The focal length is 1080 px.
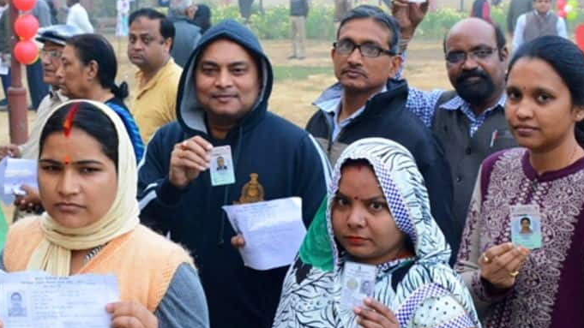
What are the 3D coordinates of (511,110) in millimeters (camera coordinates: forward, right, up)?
(3158, 628, 154)

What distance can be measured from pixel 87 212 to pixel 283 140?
1.19 m

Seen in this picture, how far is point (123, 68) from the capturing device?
2743 centimetres

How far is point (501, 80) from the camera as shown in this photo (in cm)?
457

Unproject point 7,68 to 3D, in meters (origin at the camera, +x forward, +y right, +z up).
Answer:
(18.73, -4.97, 1.68)

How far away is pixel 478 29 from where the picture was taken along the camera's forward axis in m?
4.62

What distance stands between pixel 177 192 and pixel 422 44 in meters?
33.3

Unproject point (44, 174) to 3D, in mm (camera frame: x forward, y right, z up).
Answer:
(2655, -614, -25)

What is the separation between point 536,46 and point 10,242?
62.6 inches

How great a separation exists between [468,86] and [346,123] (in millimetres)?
660

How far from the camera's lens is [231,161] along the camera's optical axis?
3523mm

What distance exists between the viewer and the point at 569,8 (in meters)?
25.9

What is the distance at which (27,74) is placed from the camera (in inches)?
739

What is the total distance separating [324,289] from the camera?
9.21ft

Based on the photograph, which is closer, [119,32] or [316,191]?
[316,191]

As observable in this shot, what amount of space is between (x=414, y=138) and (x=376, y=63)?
0.38 meters

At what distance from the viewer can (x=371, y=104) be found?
407 centimetres

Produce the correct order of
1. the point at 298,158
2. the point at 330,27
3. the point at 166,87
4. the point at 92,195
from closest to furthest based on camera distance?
the point at 92,195
the point at 298,158
the point at 166,87
the point at 330,27

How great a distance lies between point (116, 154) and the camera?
2.67 metres

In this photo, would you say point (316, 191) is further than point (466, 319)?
Yes

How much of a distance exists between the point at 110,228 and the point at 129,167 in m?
0.17

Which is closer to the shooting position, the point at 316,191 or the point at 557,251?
the point at 557,251

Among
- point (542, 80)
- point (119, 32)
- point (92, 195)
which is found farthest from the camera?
point (119, 32)
